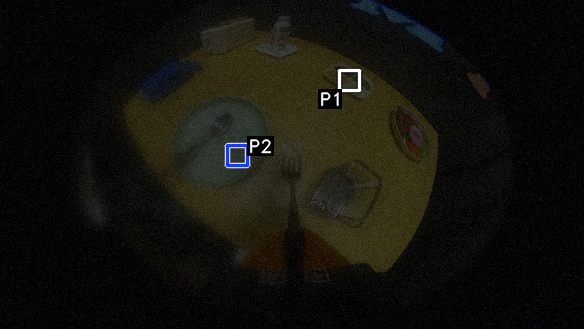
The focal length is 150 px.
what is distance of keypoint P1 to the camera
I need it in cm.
About 36.7 cm from the camera.
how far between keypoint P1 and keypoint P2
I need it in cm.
Around 41.4 cm, point to point.
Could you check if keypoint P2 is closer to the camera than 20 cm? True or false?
false
